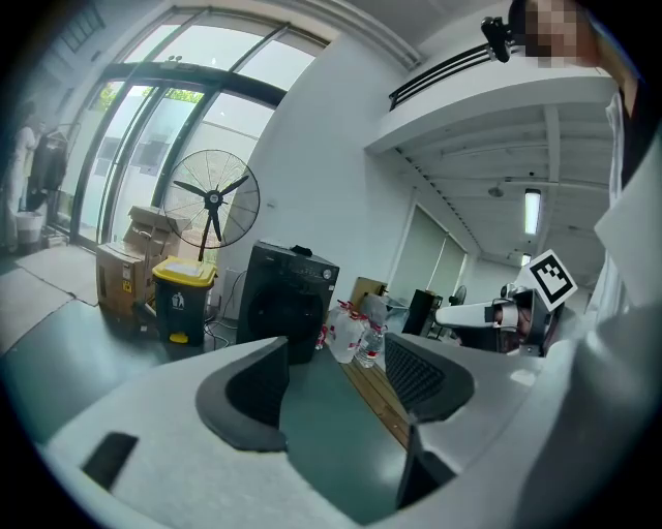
proximity winner the surface at 401,317 vs the surface at 352,399	the surface at 352,399
closest to lens, the surface at 342,226 or the surface at 404,259	the surface at 342,226
depth to the surface at 368,242	2.13 m
the surface at 394,309 camera range	1.86 m
